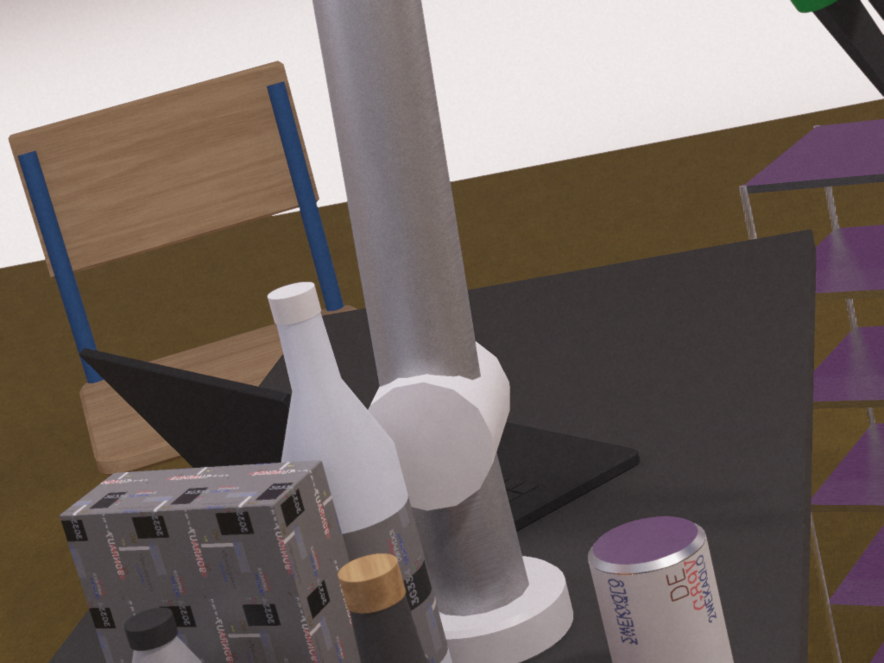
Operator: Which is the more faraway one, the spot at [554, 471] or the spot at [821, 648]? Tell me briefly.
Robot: the spot at [821, 648]
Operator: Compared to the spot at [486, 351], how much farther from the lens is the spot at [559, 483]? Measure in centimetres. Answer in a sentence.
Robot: The spot at [559, 483] is 23 centimeters farther back.
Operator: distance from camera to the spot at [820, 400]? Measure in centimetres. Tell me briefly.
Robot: Maybe 230 centimeters.
